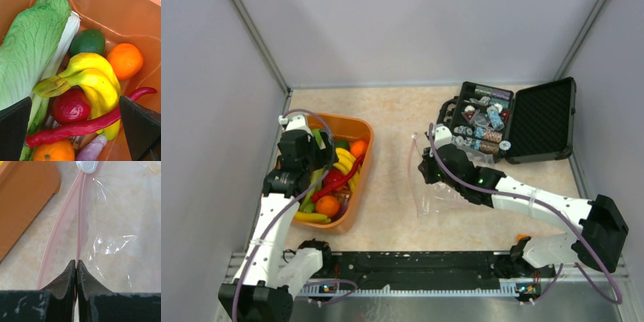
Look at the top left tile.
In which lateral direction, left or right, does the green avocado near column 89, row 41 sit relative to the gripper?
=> My answer: right.
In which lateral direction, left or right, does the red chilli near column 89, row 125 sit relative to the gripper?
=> My answer: right.
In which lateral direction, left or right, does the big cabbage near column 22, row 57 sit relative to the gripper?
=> My answer: left.
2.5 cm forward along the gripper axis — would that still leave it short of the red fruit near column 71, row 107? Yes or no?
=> Yes.
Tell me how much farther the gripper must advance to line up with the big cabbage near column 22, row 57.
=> Still 6.6 cm.
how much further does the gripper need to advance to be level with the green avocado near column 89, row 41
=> Around 15.1 cm to go.
